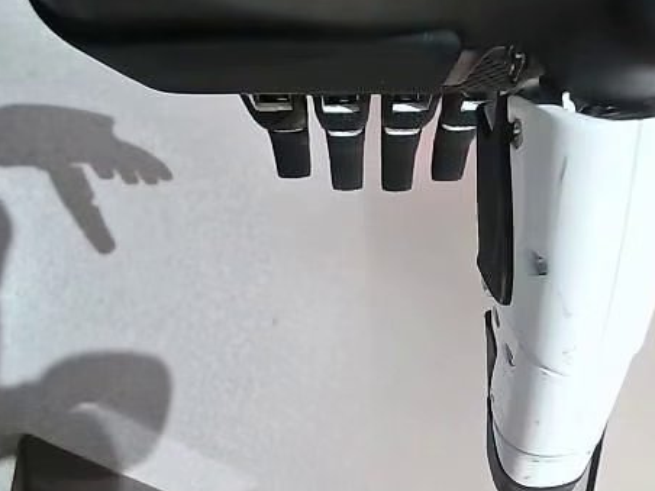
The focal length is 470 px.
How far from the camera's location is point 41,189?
46.4cm

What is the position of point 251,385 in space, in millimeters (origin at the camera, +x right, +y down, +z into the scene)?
(-93, 175, 613)

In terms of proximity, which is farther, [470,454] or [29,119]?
[470,454]

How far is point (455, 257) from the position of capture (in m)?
0.857

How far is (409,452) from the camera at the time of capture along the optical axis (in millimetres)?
805

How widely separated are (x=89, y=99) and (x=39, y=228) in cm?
13.2

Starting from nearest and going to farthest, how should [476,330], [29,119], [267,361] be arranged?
[29,119], [267,361], [476,330]

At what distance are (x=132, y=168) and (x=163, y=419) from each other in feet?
0.897

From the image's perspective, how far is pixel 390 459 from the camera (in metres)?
0.778

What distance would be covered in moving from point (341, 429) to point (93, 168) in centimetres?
48.3

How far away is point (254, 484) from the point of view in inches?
24.61

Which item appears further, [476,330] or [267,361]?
[476,330]

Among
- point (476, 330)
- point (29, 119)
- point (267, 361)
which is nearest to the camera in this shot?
point (29, 119)

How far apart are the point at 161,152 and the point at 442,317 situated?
0.554 meters

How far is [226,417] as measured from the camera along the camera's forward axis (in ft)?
1.954

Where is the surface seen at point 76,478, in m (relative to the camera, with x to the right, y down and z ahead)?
(-0.221, 0.206, 0.457)

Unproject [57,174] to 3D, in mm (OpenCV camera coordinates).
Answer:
(-253, -68, 470)

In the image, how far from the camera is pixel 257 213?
23.55 inches

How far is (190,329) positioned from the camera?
56.0 centimetres

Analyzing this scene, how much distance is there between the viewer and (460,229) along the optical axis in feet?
2.825

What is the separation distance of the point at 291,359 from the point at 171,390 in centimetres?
15.8

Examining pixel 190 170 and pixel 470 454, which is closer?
pixel 190 170

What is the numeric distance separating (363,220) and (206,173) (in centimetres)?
25.0
